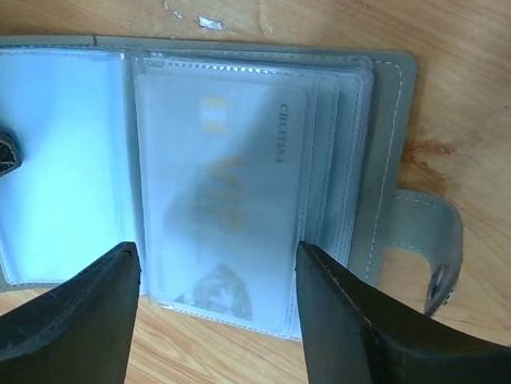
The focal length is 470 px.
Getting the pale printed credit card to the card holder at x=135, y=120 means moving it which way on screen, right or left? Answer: left
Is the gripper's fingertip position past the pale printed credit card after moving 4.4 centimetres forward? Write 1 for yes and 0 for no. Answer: 1
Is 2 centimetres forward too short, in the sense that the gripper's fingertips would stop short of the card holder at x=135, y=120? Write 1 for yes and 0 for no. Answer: 1
